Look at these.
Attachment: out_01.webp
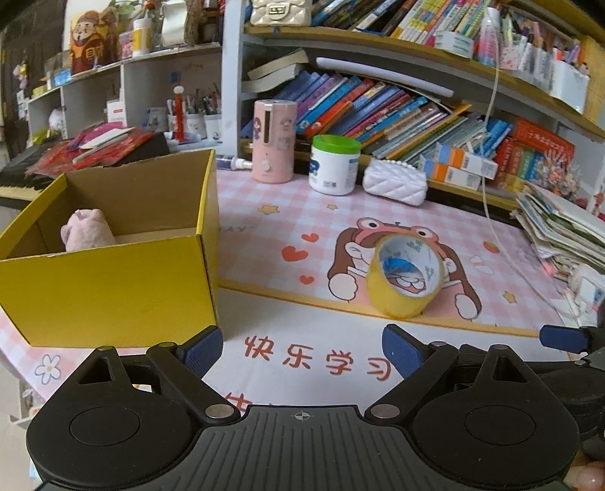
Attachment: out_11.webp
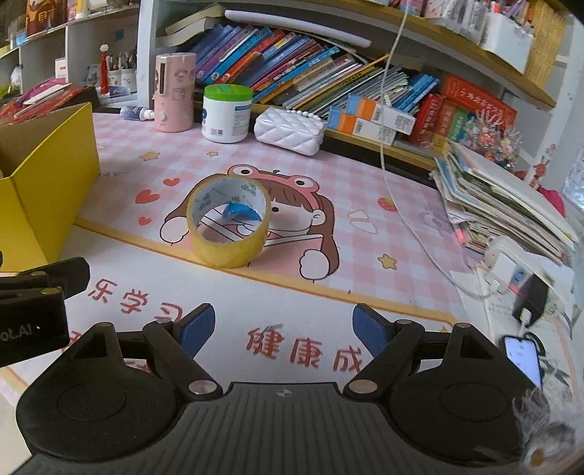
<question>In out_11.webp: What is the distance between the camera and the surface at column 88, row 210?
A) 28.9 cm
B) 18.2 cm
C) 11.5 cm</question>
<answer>A</answer>
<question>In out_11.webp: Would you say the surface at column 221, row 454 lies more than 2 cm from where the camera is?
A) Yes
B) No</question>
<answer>A</answer>
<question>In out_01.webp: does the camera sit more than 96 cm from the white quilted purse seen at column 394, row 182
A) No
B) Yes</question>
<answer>A</answer>
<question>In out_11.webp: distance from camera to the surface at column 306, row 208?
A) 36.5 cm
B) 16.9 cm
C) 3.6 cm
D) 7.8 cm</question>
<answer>A</answer>
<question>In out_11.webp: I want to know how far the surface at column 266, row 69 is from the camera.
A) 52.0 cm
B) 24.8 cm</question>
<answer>A</answer>
